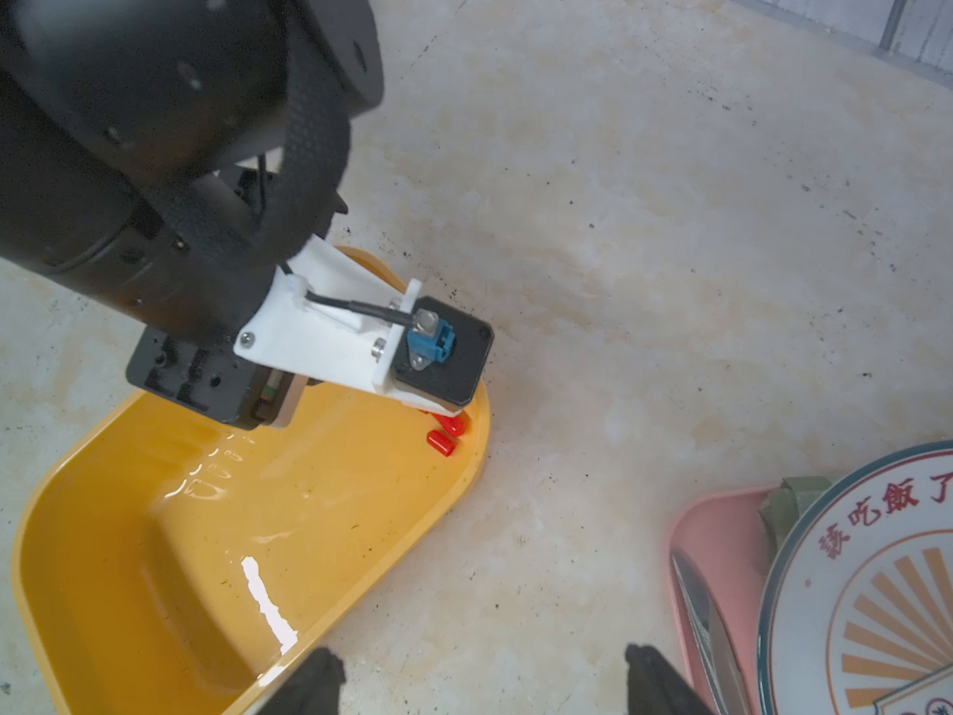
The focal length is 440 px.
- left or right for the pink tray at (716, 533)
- Right.
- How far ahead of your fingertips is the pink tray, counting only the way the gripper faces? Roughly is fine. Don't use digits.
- Twelve centimetres.
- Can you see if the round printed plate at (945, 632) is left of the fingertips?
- No.
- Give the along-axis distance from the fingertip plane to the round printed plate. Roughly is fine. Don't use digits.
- Eight centimetres.
